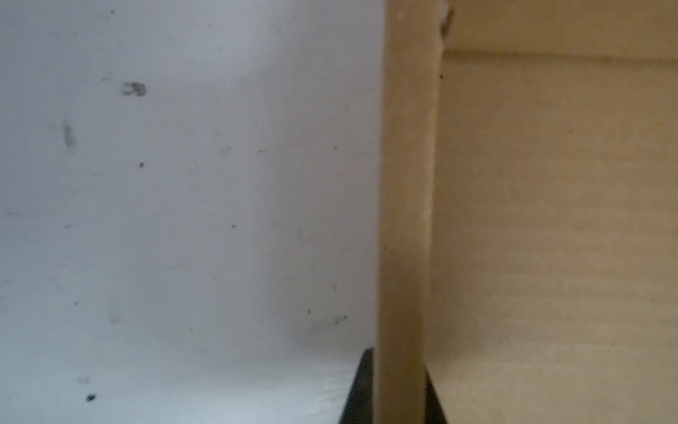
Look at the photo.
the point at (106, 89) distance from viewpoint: 11 centimeters.
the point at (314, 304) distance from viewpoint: 11 centimeters.
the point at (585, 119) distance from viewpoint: 9 centimeters.
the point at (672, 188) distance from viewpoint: 9 centimeters.
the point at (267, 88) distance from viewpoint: 10 centimeters.
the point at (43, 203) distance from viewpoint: 12 centimeters.
